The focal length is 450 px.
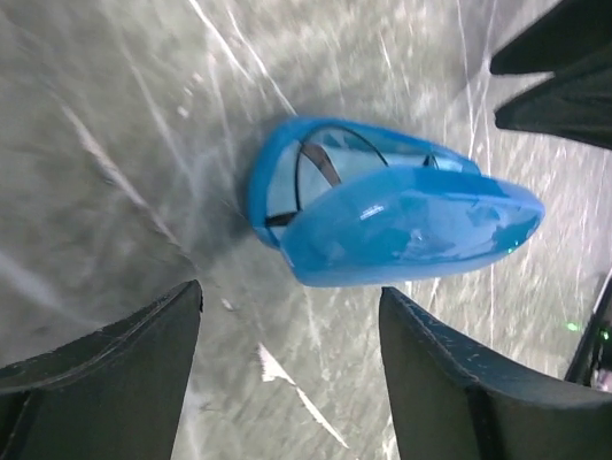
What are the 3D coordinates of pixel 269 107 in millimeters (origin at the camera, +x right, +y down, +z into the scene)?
(-14, -47, 176)

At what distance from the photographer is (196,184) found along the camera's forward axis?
0.520 ft

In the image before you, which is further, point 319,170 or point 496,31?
point 496,31

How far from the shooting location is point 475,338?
34.1cm

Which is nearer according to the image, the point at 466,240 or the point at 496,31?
the point at 466,240

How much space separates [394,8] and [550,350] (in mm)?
420

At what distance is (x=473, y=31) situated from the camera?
0.273 meters

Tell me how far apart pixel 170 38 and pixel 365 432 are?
0.224 m

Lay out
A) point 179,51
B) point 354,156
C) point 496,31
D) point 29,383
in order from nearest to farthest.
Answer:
1. point 29,383
2. point 179,51
3. point 354,156
4. point 496,31

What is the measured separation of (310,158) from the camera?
161 mm

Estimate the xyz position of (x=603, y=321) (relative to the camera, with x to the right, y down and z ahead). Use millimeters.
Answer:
(397, 122, 591)

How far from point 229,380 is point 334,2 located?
0.163m

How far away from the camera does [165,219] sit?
15.2 centimetres

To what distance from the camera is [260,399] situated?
0.195 meters

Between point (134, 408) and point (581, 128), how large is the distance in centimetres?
24.4

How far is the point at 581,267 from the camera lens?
1.708 ft

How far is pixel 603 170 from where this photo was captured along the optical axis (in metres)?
0.523

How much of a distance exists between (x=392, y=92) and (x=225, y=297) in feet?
0.432

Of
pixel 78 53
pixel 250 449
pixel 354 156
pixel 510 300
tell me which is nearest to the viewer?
pixel 78 53

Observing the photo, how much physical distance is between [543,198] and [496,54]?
0.179 meters

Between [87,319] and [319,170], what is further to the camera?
[319,170]

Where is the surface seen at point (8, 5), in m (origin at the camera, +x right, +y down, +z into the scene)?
(-0.076, -0.057, 0.115)

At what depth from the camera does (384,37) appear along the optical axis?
217 millimetres
